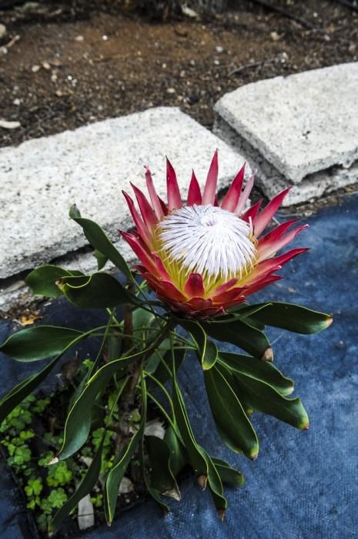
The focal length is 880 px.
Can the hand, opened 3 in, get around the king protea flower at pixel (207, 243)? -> no
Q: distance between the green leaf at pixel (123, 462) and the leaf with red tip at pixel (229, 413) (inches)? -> 4.3 in
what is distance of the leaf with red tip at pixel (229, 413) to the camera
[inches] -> 32.3 in
